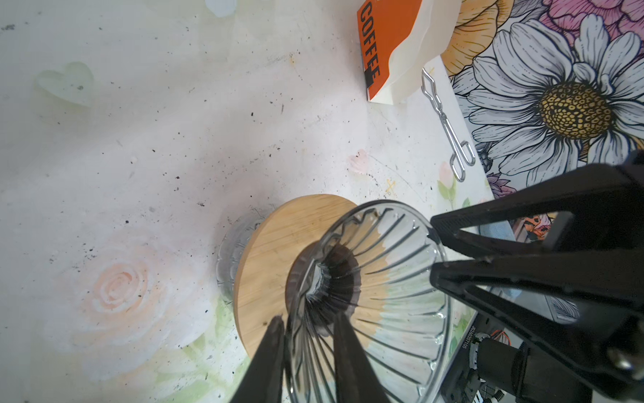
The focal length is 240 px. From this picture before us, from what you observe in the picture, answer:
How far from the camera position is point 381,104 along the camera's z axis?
0.365 meters

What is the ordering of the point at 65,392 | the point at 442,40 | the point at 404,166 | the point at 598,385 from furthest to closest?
1. the point at 404,166
2. the point at 442,40
3. the point at 65,392
4. the point at 598,385

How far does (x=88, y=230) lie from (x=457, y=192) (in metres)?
0.513

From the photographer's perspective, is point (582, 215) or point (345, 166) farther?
point (345, 166)

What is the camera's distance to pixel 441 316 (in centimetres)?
15.9

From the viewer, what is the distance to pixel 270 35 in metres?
0.275

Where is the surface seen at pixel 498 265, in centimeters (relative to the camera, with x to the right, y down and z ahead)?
(7.4, 2.5, 10.8)

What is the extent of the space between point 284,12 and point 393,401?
14.14 inches

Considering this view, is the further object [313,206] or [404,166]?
[404,166]

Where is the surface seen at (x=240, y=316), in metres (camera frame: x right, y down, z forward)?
(-0.047, 0.061, 0.140)

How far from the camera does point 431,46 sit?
29.5 centimetres

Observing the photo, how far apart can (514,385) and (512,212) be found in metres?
0.387

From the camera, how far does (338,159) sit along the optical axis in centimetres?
31.8

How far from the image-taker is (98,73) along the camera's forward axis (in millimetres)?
191

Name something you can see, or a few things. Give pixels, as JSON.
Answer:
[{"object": "dripper", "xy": [396, 282]}]

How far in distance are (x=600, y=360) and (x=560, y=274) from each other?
4.3 centimetres

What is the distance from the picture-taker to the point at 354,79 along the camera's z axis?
34.0 cm

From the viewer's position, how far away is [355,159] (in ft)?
1.092
